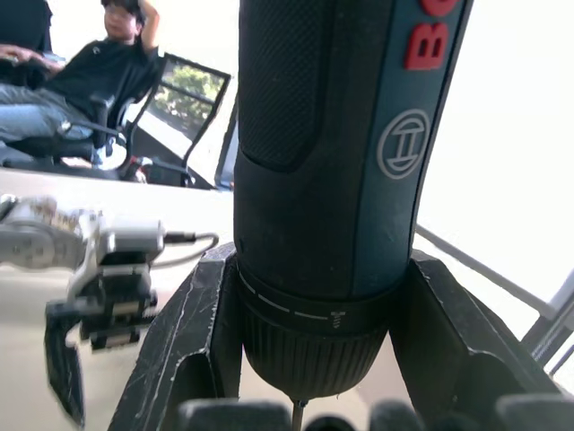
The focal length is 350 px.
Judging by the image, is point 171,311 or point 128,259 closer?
point 171,311

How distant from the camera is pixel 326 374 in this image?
7.9cm

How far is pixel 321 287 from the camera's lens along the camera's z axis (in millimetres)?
66

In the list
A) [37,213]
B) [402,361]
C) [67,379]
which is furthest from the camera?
[37,213]

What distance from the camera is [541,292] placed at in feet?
2.632

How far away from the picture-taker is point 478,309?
64 mm

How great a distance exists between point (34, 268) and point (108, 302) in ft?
0.315

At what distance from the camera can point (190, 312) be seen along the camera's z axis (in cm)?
6.4

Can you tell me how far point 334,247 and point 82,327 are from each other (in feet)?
0.910

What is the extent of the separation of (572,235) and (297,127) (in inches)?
37.71

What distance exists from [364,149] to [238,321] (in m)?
0.048

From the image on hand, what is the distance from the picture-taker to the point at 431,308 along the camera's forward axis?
66 mm

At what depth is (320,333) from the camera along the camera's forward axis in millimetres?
71

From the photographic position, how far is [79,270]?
286 mm

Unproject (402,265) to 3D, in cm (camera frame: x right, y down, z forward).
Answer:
(2.4, 1.0, 7.1)

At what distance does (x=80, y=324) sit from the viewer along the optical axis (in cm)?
27.1

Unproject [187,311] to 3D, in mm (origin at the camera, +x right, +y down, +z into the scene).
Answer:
(-18, 17, 64)

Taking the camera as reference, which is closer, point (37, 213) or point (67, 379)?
point (67, 379)

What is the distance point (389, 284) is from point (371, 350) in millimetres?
19

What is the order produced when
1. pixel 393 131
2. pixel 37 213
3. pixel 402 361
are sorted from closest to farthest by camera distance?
pixel 393 131, pixel 402 361, pixel 37 213

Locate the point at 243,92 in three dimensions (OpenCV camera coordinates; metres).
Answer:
(-0.007, -0.021, 0.062)

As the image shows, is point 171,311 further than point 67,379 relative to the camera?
No
